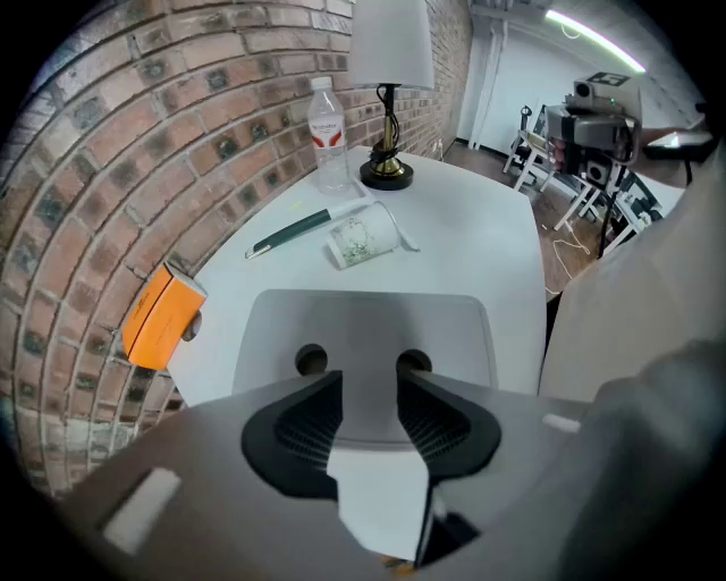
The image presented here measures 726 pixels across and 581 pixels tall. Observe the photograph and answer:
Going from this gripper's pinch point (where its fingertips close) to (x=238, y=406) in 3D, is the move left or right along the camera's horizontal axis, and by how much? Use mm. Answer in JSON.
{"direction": "left", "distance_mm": 63}

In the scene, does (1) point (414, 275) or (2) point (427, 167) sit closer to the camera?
(1) point (414, 275)

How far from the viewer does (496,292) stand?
0.721 ft

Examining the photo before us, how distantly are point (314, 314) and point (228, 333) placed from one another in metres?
0.131

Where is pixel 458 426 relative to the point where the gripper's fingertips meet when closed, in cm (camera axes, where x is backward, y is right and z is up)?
(5.8, 2.9, -0.1)

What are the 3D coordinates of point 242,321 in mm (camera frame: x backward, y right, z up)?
(-208, -171, -47)

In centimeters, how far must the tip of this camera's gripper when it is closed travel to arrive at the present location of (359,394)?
8.6

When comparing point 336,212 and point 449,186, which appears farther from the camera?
point 449,186

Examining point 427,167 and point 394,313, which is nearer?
point 394,313

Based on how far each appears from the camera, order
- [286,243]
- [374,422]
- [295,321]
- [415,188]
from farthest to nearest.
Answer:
[415,188]
[286,243]
[295,321]
[374,422]

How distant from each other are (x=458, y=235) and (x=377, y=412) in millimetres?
295

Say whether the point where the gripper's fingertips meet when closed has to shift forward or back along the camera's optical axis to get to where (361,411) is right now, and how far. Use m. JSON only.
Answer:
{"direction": "forward", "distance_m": 0.049}

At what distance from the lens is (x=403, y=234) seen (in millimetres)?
265

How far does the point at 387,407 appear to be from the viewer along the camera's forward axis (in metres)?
0.160

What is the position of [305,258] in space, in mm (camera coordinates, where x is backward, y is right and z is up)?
(-256, -92, 46)

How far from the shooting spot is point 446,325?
0.201 metres

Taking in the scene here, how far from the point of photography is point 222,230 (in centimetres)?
28.4

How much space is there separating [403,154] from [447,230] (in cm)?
35.4

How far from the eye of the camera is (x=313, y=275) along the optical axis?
0.789ft

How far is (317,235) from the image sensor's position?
0.913ft

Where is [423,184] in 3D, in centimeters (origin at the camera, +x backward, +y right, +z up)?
(-35.7, 13.9, 24.5)

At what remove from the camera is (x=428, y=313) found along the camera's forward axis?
0.682ft

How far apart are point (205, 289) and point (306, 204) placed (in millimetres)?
252

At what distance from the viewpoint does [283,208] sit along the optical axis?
1.068 ft

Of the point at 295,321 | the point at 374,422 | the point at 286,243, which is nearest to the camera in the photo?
the point at 374,422

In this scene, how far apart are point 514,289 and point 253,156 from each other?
54.8cm

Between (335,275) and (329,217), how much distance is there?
111 millimetres
